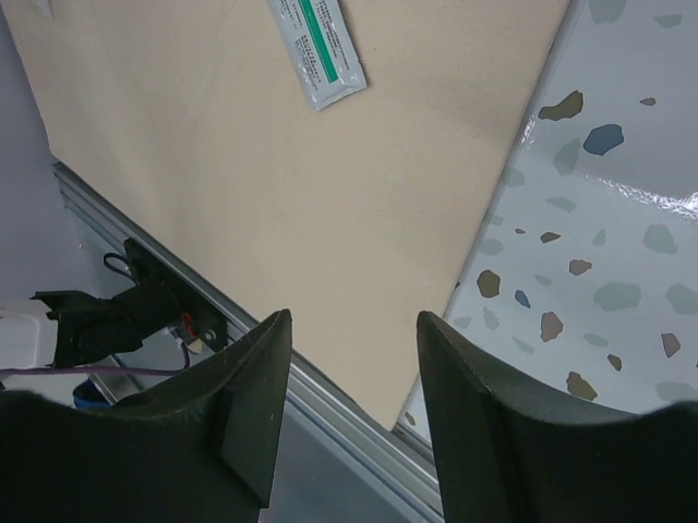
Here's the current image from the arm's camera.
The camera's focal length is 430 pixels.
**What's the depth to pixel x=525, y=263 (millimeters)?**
The camera is separated from pixel x=525, y=263 by 230 mm.

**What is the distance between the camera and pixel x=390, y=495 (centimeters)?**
Relative to the camera, pixel x=390, y=495 sits at a depth of 42.9 cm.

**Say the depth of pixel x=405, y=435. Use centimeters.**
From the viewpoint of this photo, pixel x=405, y=435 is 37.6 cm away.

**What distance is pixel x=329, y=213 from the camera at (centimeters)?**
The estimated depth of pixel x=329, y=213 from the camera is 30.3 cm.

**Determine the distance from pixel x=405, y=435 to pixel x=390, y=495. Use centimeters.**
The direct distance between pixel x=405, y=435 and pixel x=390, y=495 works out to 9.8 cm.

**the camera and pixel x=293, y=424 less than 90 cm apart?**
Yep

